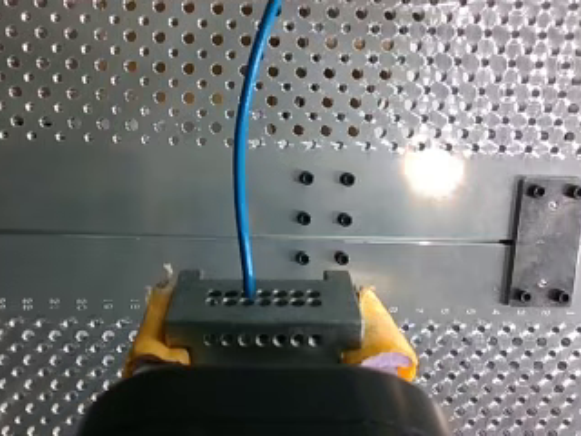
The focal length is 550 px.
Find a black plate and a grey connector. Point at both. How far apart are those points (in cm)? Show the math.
Black plate: pixel (549, 240), depth ≈ 41.4 cm
Grey connector: pixel (264, 315), depth ≈ 11.3 cm
Difference in the image plane ≈ 22.0 cm
Depth difference = 41.4 − 11.3 = 30.1 cm
Distance = √(difference in the image plane² + depth difference²) = √(22.0² + 30.1²) = 37.3 cm
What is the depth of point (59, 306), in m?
0.415
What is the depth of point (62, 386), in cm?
42.8
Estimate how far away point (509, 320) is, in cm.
43.1
